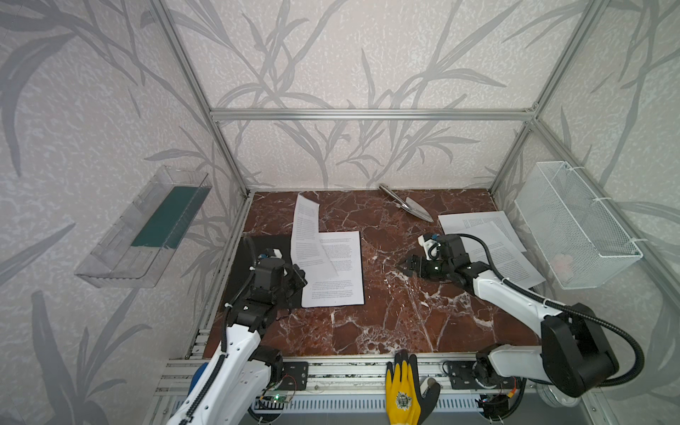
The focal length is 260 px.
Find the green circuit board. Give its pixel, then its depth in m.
(278, 398), 0.722 m
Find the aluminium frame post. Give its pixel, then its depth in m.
(238, 175), 1.174 m
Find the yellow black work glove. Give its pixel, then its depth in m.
(406, 403), 0.695 m
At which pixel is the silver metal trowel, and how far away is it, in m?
(411, 205), 1.168 m
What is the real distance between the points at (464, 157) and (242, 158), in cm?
97.3
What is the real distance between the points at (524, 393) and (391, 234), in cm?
63.3
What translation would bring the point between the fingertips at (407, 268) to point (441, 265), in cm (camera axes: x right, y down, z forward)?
7.9, -3.3, -11.7
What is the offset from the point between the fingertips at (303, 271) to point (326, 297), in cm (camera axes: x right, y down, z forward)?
5.9, 11.0, 8.9
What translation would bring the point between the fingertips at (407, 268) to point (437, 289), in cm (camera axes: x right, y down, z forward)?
12.1, 8.9, 5.6
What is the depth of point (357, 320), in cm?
86.1
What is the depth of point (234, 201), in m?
1.21
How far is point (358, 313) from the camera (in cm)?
87.7
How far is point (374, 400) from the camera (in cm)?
72.3
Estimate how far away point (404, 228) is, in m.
1.10
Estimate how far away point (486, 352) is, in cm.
66.0
